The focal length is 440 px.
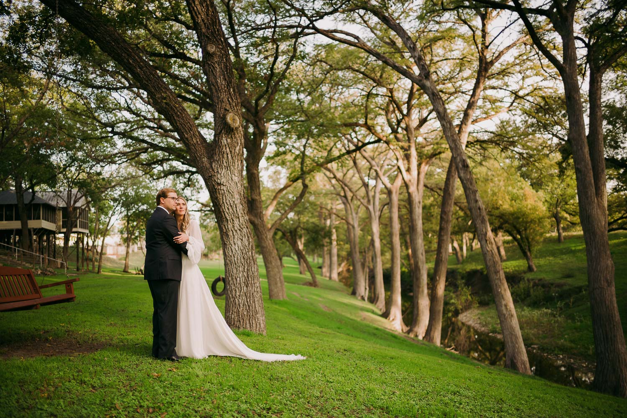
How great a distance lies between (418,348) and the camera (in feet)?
50.3

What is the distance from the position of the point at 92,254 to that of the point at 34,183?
9.67 m

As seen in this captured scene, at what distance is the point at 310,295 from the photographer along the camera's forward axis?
2722 cm

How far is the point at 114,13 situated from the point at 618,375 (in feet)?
51.0

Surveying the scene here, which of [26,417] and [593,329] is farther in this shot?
[593,329]

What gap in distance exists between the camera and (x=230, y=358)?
21.8 feet

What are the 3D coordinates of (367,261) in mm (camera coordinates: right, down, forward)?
(5189, 5029, 42250)

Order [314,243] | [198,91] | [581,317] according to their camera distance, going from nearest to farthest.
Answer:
[198,91] < [581,317] < [314,243]

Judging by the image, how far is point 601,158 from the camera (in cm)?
1255

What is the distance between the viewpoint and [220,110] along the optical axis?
8.83 m

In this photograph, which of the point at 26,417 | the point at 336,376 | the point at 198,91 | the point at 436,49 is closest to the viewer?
the point at 26,417

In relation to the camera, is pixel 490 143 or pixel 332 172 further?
pixel 332 172

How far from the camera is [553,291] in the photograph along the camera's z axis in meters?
26.1

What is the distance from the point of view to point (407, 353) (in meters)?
11.5

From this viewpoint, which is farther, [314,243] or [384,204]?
[314,243]

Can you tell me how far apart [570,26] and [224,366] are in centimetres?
1234

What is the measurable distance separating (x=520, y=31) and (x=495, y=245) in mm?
7193

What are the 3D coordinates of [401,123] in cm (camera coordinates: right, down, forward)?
(440, -428, 2205)

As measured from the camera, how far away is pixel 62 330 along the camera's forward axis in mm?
8156

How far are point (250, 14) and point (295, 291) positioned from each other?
59.3ft

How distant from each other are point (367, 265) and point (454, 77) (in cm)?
2520

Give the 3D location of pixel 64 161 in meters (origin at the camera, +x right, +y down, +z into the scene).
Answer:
(-12.98, -2.47, 22.98)

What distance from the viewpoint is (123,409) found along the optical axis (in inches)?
175
